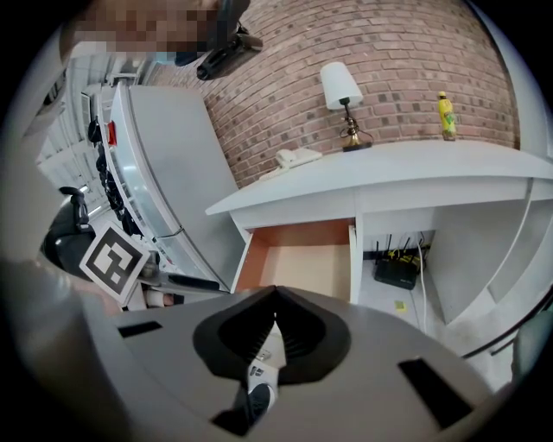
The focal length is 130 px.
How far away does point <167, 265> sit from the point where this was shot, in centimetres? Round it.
136 centimetres.
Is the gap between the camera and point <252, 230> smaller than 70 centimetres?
Yes.
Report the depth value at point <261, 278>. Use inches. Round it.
16 inches.
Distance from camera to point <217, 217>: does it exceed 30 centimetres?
Yes.
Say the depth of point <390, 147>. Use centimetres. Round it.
34 centimetres.
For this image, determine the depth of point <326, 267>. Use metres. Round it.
0.33 metres.
